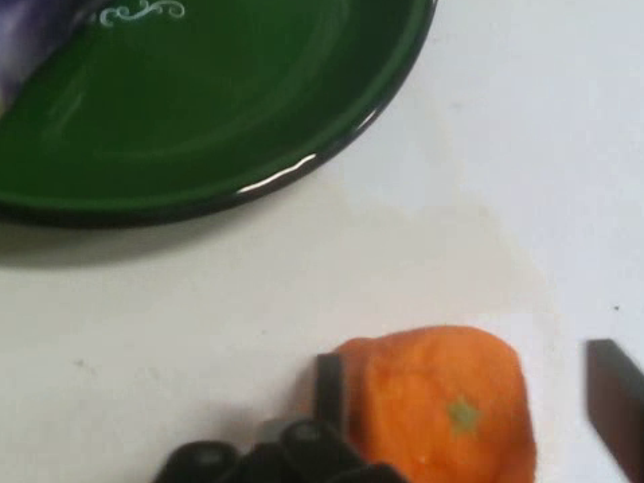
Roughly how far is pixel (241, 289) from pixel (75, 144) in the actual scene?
about 0.065 m
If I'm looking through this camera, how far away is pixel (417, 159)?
about 0.278 m
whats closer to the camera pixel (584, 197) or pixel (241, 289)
pixel (241, 289)
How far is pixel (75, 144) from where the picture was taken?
about 0.242 m
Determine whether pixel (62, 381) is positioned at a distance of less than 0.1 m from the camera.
no
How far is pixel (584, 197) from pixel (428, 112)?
about 0.063 m
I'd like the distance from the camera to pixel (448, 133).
about 0.284 m
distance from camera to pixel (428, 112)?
about 0.285 m
